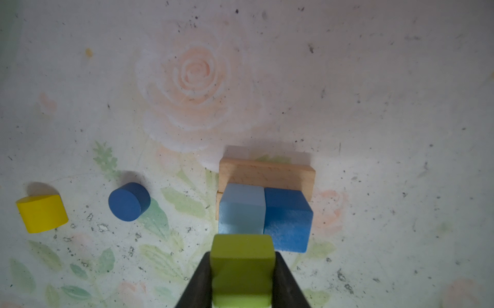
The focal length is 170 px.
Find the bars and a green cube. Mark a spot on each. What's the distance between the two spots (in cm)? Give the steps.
Bars: pixel (266, 173), depth ≈ 13.5 cm
Green cube: pixel (242, 272), depth ≈ 8.0 cm
Offset in the image plane ≈ 4.4 cm
Depth offset = 13.5 - 8.0 = 5.5 cm
Straight-line distance = √(offset in the image plane² + depth offset²) = √(4.4² + 5.5²) = 7.0 cm
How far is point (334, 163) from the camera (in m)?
0.143
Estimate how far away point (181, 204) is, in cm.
16.4
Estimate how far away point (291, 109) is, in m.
0.136
